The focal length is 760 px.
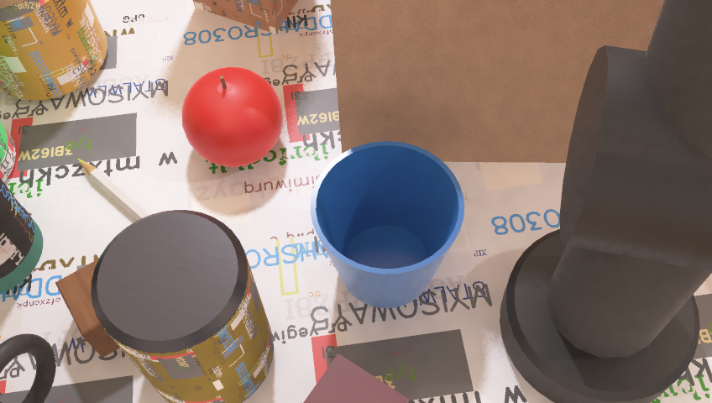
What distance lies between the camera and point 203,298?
34.8cm

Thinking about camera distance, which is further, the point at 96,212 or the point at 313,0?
the point at 313,0

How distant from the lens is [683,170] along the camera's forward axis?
263 mm

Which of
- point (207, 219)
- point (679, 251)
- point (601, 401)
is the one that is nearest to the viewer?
point (679, 251)

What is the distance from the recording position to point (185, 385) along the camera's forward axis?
38.2 centimetres

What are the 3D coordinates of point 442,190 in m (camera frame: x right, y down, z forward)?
(0.049, -0.006, 0.432)

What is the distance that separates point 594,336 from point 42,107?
16.02 inches

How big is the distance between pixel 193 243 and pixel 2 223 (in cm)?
14.8

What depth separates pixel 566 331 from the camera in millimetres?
407

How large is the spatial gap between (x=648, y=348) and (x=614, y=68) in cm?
19.4

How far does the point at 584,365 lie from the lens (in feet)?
1.33

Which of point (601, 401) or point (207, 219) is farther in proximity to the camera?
point (601, 401)

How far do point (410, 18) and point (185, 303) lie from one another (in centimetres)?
18.6

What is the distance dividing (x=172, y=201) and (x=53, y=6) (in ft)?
0.48

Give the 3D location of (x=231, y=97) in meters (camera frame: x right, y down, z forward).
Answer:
(-0.077, -0.064, 0.472)

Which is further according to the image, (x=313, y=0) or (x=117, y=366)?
(x=313, y=0)

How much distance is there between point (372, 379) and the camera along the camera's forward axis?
0.39 metres

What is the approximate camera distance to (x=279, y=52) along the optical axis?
1.866ft

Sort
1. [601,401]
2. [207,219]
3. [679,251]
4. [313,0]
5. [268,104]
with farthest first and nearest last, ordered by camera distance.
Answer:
[313,0] → [268,104] → [601,401] → [207,219] → [679,251]

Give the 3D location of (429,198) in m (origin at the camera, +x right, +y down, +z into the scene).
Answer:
(0.043, -0.002, 0.448)

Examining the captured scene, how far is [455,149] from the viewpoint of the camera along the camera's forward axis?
1.648 feet

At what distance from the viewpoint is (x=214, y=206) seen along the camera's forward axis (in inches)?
19.74

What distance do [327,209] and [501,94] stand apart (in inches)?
4.92
